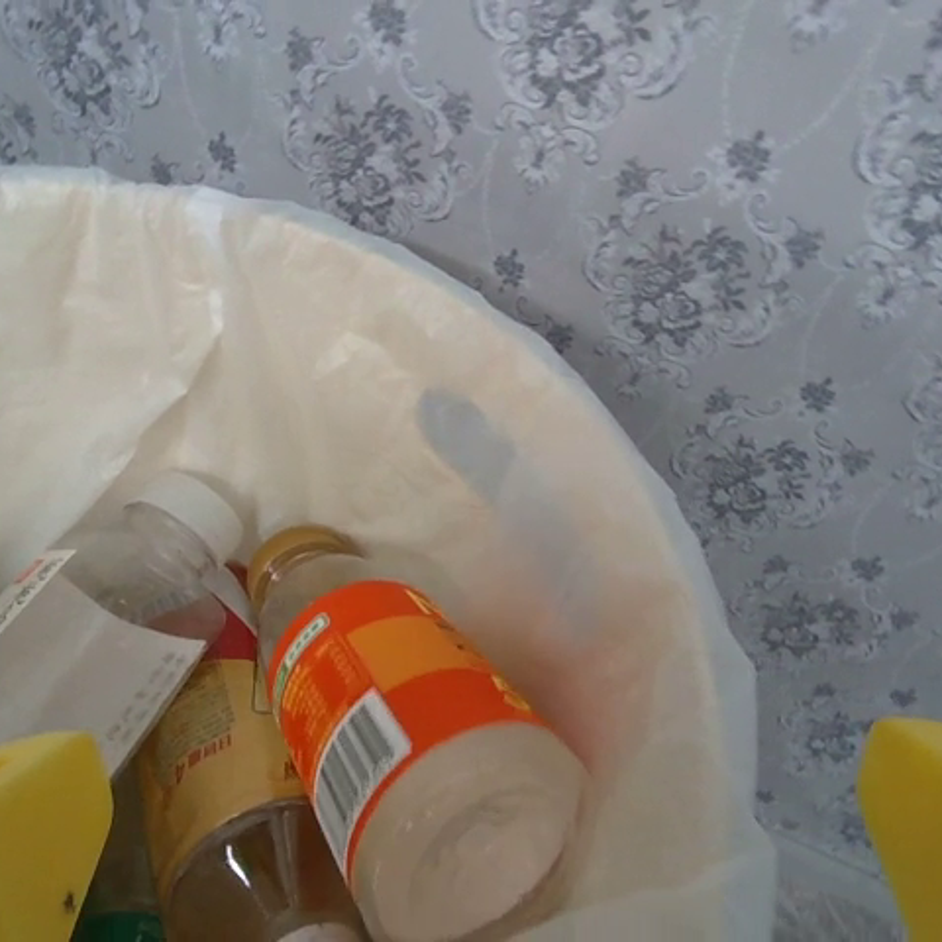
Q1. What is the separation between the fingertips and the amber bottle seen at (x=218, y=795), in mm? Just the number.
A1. 153

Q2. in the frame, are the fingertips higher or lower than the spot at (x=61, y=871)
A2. higher

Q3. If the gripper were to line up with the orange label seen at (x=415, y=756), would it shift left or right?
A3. left

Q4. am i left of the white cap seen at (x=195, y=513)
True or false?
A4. false

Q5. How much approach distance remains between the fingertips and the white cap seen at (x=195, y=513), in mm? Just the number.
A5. 177

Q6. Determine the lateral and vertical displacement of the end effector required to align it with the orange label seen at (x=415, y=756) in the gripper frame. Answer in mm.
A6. left by 14, then down by 51

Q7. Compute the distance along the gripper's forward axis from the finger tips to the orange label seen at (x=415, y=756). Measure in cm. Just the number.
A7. 5.1

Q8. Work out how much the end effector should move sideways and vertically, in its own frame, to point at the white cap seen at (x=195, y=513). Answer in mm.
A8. left by 103, then down by 61

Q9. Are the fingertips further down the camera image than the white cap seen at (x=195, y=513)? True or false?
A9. true

